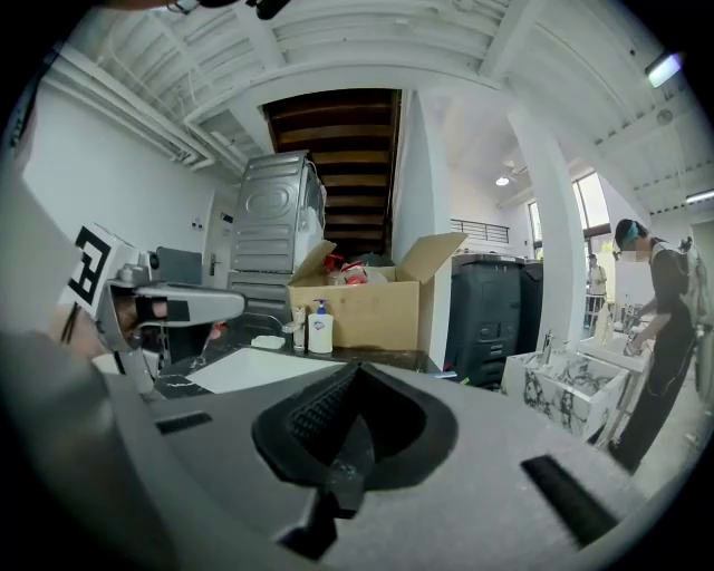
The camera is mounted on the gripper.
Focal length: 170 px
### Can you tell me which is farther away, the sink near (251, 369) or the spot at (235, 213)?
The spot at (235, 213) is further.

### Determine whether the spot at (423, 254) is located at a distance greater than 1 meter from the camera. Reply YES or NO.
NO.

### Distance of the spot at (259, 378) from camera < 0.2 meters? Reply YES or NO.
NO.

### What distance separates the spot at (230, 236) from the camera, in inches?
Approximately 96.2 inches.

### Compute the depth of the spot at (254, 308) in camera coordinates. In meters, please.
Estimated at 0.950 meters.

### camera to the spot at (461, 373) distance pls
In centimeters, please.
Around 92.0 centimeters.

